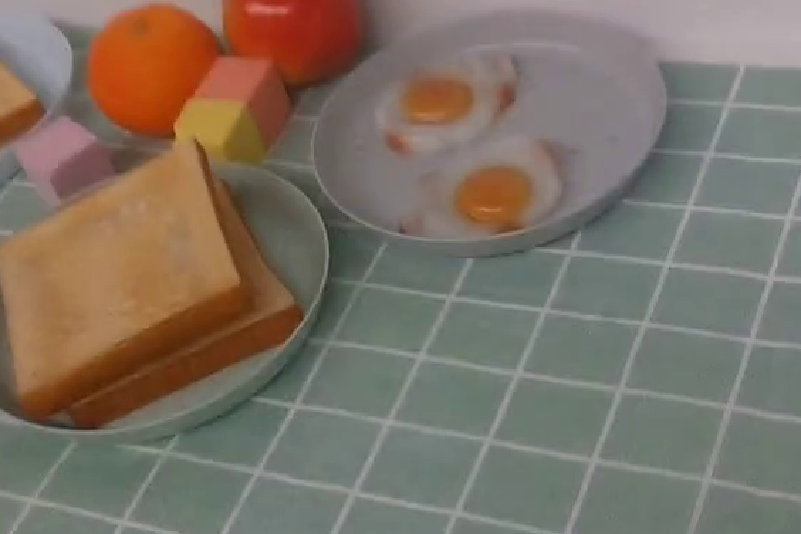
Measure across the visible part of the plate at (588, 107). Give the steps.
Physical span ≈ 18.7 cm
Opposite edges: (320, 182), (665, 88)
Span in pixels = √((665 - 320)² + (182 - 88)²) = 358 px
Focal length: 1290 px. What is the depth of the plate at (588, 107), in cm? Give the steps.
Depth = focal length × physical span / span in pixels = 1290 × 18.7 / 358 = 67.4 cm
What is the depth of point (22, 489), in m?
0.596
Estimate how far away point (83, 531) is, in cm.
57.3
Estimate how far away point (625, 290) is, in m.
0.604
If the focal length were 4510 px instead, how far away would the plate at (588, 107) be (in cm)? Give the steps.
Depth = focal length × physical span / span in pixels = 4510 × 18.7 / 358 = 235.6 cm
